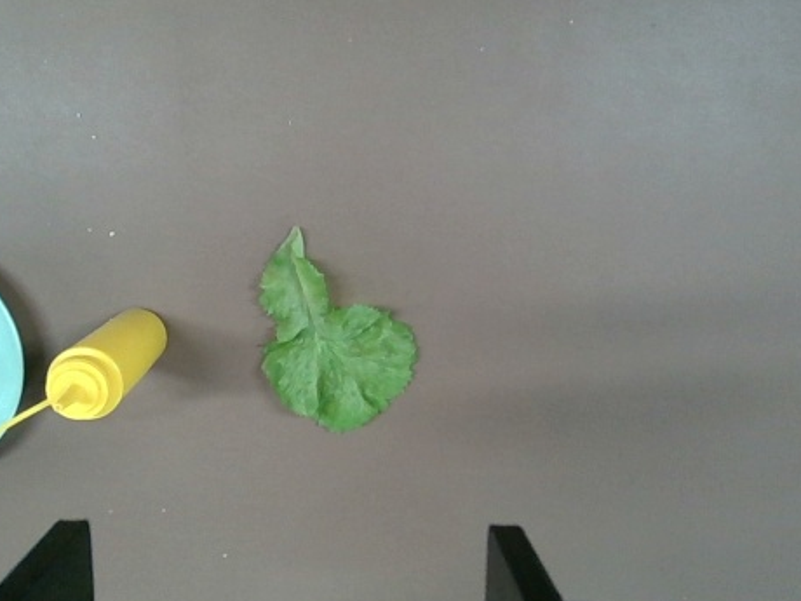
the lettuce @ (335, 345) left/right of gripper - Right.
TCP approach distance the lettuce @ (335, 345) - 0.386m.
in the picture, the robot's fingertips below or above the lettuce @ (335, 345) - Below.
